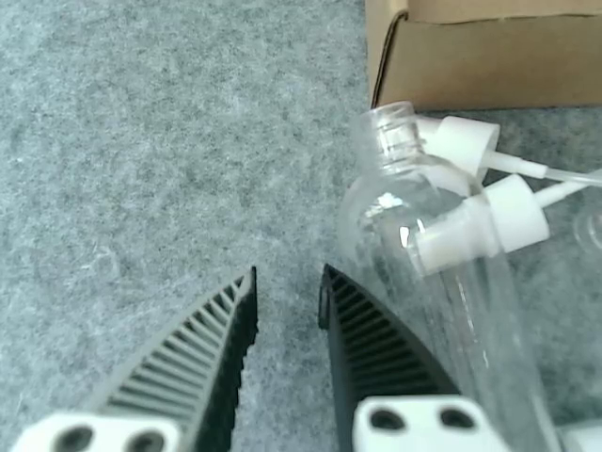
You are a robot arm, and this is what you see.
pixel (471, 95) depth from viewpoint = 0.157 m.
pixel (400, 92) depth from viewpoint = 0.154 m.
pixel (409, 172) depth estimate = 0.138 m.
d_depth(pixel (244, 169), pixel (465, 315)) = 0.032 m.
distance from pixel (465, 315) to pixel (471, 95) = 0.080 m.
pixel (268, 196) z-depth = 0.164 m.
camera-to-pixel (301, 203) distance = 0.164 m.
